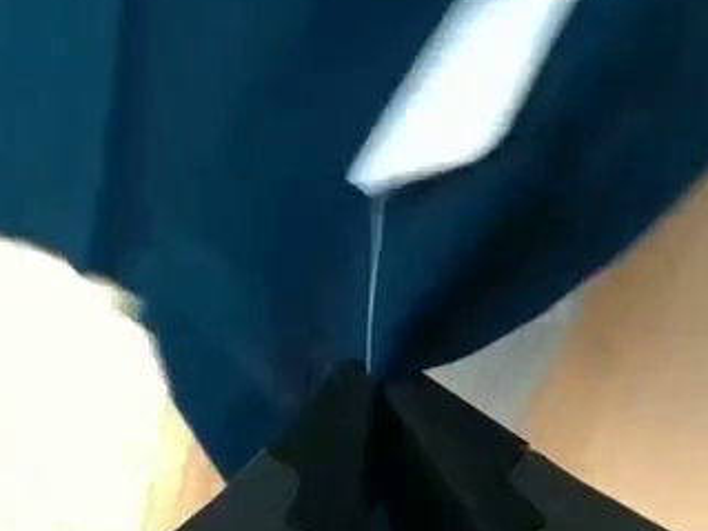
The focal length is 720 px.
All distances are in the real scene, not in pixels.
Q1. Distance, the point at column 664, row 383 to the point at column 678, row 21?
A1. Close to 0.071 metres.

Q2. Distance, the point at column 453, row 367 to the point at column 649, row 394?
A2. Close to 0.043 metres.

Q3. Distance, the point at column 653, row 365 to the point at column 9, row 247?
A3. Close to 0.233 metres.

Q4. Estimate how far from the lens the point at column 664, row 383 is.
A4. About 0.152 metres from the camera.

